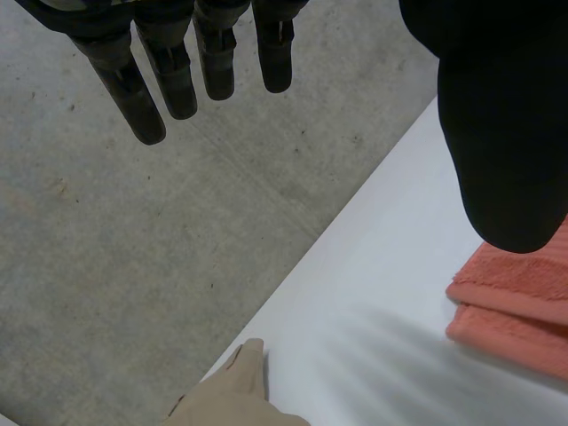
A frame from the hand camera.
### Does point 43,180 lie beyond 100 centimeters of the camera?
No

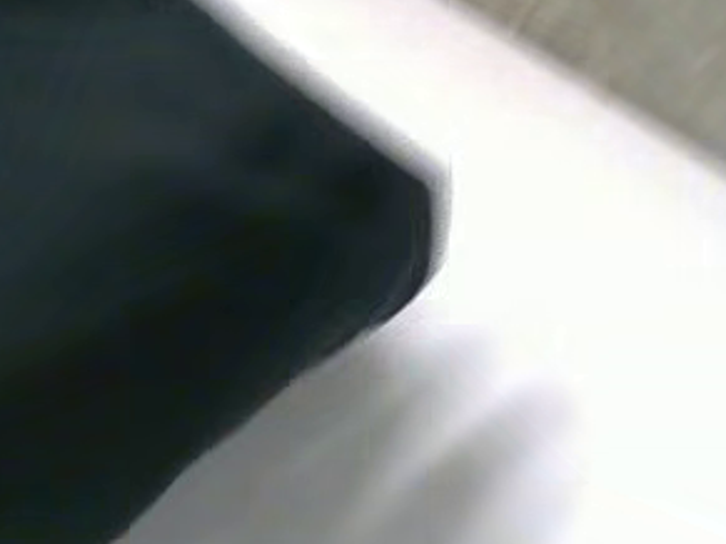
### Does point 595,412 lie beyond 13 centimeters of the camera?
Yes

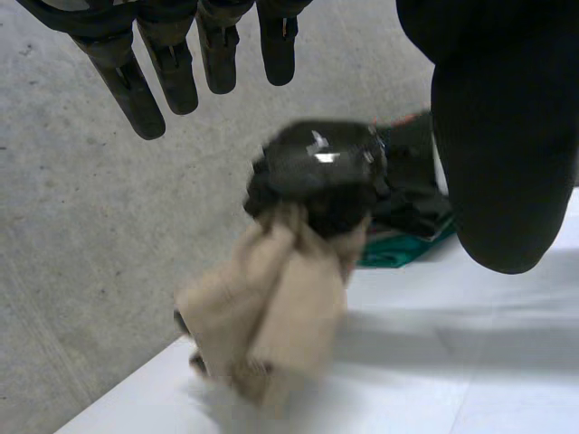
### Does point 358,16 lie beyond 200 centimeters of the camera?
No

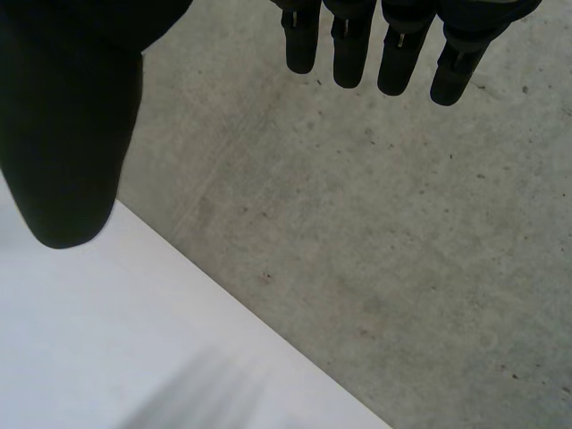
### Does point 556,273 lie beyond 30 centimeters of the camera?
Yes

